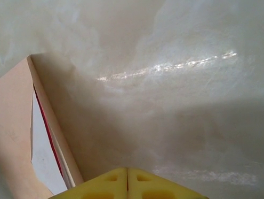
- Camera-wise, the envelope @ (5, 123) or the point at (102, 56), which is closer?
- The point at (102, 56) is closer to the camera.
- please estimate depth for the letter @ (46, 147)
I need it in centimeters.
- 15.7 cm, roughly.
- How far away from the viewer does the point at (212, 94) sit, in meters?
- I'd estimate 0.092 m.
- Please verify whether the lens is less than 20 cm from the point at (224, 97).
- yes
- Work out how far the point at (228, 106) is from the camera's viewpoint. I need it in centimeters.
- Somewhere near 9.0 cm.
